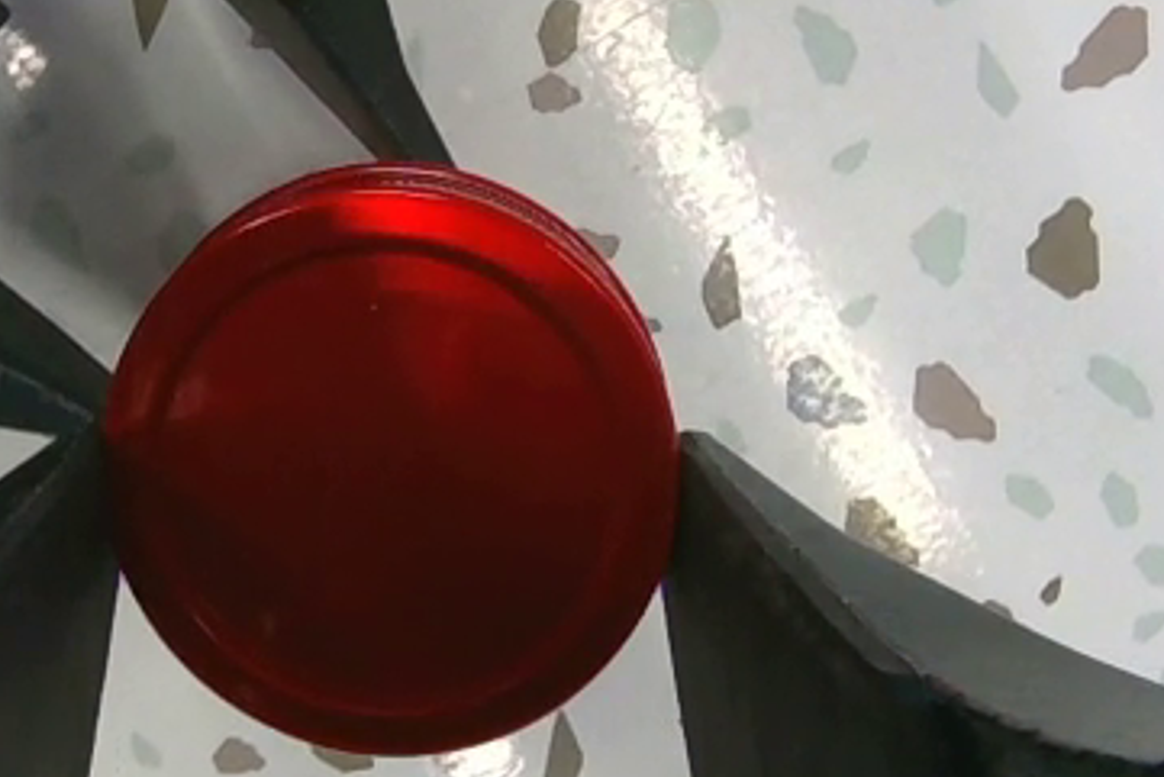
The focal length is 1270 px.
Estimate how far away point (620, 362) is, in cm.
13.2
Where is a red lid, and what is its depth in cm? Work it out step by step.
Location: (394, 436)
Edges: (115, 501), (670, 418)
Size in pixels = sqrt((670 - 115)**2 + (501 - 418)**2) = 561 px
Real size ~ 6.0 cm
Depth = focal length * real size / size in pixels = 1270 * 6.0 / 561 = 13.6 cm
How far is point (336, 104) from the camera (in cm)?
20.7
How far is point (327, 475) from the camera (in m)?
0.14
